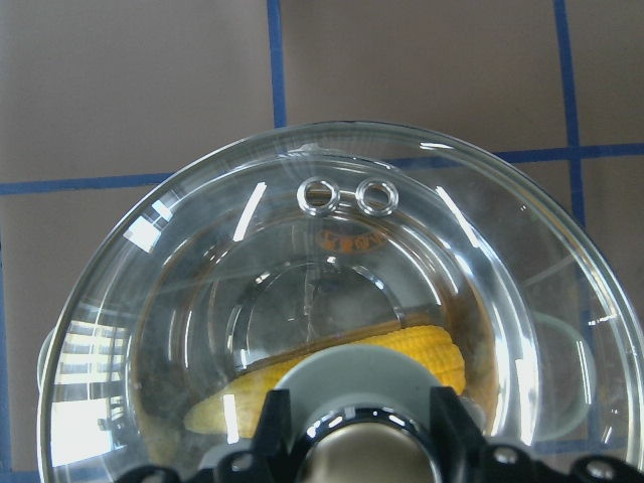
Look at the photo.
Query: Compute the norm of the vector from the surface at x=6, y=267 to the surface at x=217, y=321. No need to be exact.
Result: The surface at x=217, y=321 lies at a distance from the surface at x=6, y=267 of about 237 mm.
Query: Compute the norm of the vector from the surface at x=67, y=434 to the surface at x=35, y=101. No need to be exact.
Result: The surface at x=35, y=101 lies at a distance from the surface at x=67, y=434 of about 306 mm.
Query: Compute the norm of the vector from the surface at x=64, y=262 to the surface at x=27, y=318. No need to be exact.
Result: The surface at x=27, y=318 lies at a distance from the surface at x=64, y=262 of about 56 mm.
